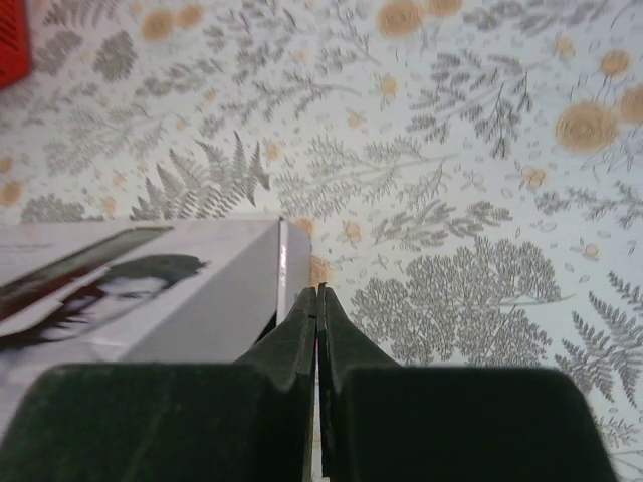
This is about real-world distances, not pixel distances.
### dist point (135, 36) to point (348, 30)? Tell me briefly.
24.3 centimeters or so.

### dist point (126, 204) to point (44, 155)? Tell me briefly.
13.5 centimeters or so.

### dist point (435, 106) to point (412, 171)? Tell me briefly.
5.8 centimeters or so.

